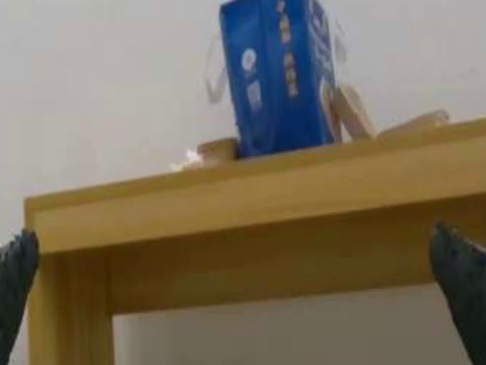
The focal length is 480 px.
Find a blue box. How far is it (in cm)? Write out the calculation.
Location: (274, 29)
Endpoints: (226, 69), (332, 53)
Size in pixels = √((332 − 226)² + (69 − 53)²) = 107 px
True size ≈ 24.0 cm
Distance = focal length × true size / size in pixels = 480 × 24.0 / 107 = 107.7 cm
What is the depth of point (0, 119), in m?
1.661
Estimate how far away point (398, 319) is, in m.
1.319
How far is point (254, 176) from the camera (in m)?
1.044
